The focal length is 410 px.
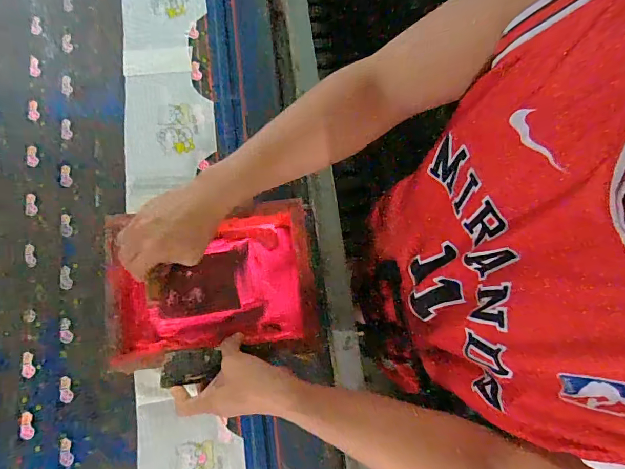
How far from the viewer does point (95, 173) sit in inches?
23.75

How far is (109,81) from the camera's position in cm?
63.4

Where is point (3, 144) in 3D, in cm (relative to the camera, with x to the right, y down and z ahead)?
(-46.8, -13.7, 61.4)

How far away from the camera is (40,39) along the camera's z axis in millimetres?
653

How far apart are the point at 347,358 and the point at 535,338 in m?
0.316

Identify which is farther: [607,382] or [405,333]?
[405,333]

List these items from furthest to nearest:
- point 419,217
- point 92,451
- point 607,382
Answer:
point 92,451, point 419,217, point 607,382

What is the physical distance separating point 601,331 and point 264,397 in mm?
325

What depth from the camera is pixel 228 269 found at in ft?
1.879

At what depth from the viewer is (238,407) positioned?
1.461ft

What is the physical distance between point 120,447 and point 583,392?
0.536 metres

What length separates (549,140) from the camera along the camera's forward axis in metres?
0.258

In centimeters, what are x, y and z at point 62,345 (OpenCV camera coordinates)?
(-33.8, 15.0, 54.7)

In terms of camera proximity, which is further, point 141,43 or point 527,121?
point 141,43

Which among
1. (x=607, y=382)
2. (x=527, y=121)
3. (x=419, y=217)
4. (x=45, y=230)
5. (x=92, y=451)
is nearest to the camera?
(x=607, y=382)

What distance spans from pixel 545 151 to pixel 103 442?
0.594m

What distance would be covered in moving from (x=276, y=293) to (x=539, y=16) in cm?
42.9

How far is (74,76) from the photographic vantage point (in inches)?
25.02

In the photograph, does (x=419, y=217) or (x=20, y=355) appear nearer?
(x=419, y=217)

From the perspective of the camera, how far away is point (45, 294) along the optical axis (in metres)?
0.563

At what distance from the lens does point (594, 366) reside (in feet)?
0.756

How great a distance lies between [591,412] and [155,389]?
19.08 inches

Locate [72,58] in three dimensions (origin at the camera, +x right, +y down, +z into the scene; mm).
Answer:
(-385, -282, 650)
